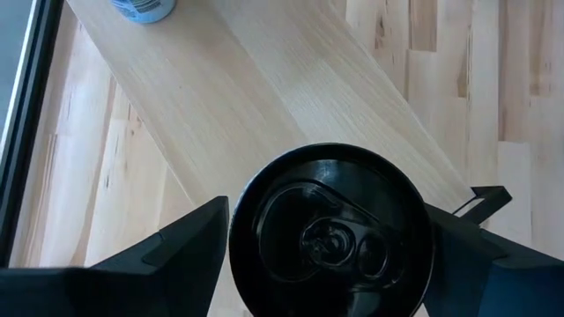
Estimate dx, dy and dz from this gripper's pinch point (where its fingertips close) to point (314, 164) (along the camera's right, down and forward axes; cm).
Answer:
(-0.1, -1.8, -2.6)

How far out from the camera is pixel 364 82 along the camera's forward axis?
9.60 inches

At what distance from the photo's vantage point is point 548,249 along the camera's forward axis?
0.369 meters

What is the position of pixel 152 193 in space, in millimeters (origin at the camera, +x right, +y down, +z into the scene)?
(-173, 43, 373)

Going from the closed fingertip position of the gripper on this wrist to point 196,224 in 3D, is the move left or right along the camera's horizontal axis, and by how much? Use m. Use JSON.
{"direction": "left", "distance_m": 0.034}

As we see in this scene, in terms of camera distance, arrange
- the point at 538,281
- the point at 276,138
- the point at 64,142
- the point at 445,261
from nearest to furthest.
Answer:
the point at 538,281, the point at 445,261, the point at 276,138, the point at 64,142

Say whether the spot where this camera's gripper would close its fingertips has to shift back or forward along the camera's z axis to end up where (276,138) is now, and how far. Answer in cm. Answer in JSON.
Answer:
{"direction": "forward", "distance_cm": 12.6}

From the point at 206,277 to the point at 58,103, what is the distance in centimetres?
43.3

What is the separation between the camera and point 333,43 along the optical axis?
0.816 feet

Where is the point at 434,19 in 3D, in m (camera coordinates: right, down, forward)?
(0.217, -0.204, 0.409)

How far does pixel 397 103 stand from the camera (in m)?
0.242

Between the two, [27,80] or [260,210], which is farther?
[27,80]

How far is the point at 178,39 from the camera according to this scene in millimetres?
247

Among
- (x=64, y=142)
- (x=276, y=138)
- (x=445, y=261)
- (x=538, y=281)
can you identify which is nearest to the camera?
(x=538, y=281)

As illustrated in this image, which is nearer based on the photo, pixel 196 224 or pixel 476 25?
pixel 196 224

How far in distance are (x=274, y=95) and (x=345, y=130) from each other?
6.6cm

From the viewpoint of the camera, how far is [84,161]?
0.378 meters

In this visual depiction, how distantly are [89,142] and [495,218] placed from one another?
552 mm

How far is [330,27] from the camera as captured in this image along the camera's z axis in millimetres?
251

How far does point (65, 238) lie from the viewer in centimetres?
36.2

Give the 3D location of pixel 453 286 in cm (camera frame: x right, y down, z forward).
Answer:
(4.4, 3.3, 7.3)

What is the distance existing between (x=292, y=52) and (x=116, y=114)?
27.5cm

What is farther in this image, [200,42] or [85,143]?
[85,143]

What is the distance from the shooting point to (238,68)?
0.245m

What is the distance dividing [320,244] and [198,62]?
0.702ft

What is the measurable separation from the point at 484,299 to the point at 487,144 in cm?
40.3

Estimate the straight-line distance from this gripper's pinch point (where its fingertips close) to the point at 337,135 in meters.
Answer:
0.138
